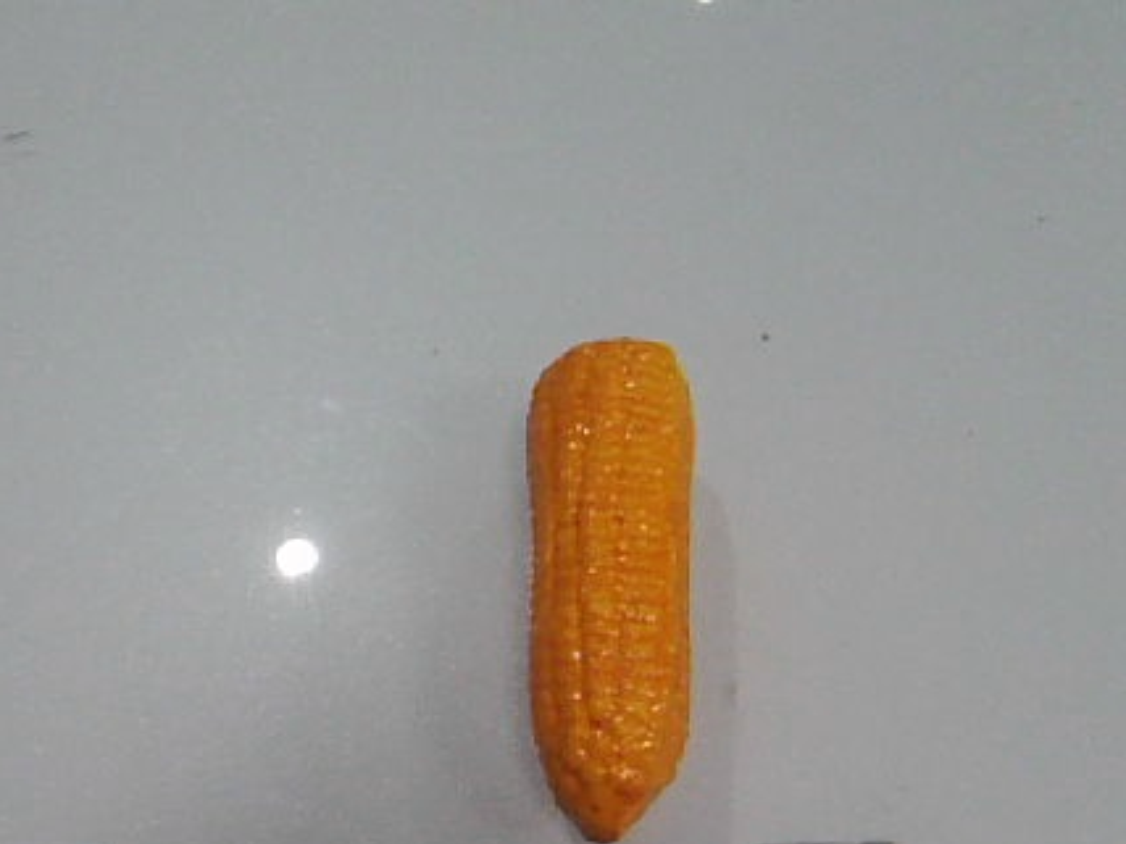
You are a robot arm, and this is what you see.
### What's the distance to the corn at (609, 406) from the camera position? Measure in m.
around 0.329 m

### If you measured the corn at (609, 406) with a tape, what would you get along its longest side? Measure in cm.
around 13.0 cm

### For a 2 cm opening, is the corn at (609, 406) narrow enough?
nope

